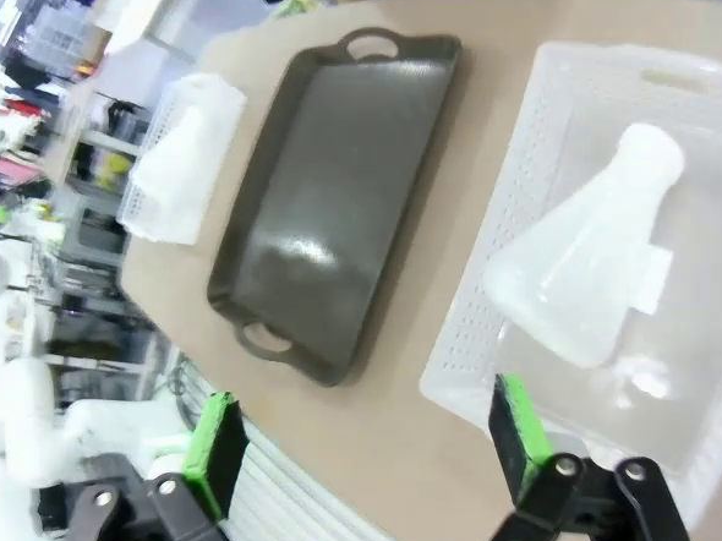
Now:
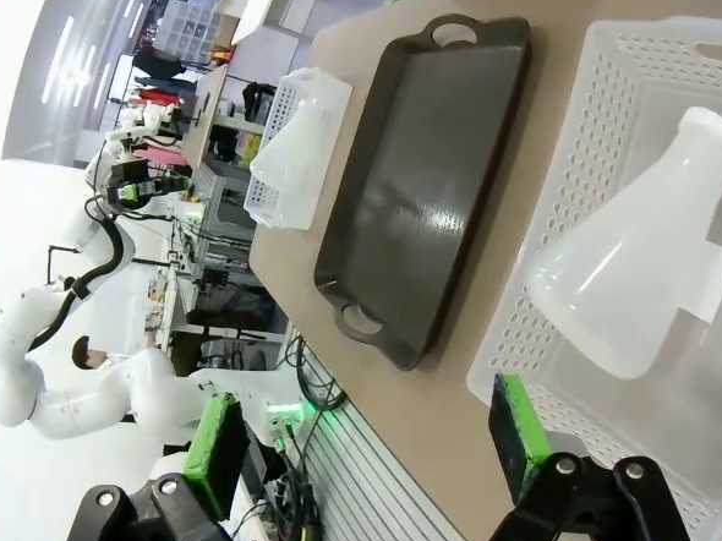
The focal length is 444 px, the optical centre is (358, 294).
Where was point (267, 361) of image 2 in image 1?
[126, 394]
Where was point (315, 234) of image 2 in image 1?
[201, 249]
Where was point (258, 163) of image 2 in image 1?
[139, 172]
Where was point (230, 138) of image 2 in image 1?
[86, 158]
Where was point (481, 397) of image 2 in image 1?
[437, 402]
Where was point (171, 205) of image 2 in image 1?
[32, 224]
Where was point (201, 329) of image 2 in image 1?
[60, 360]
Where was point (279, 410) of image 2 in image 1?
[159, 443]
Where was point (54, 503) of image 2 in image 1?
out of view
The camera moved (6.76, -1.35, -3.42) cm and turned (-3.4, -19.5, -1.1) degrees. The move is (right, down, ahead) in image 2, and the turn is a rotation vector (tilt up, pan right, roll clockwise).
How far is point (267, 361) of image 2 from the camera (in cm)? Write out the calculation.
In image 1: (126, 394)
Lens distortion: too large to triangulate
Depth: about 323.5 cm
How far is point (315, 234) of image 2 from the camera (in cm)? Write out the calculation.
In image 1: (201, 249)
Lens distortion: too large to triangulate
Depth: about 76.6 cm
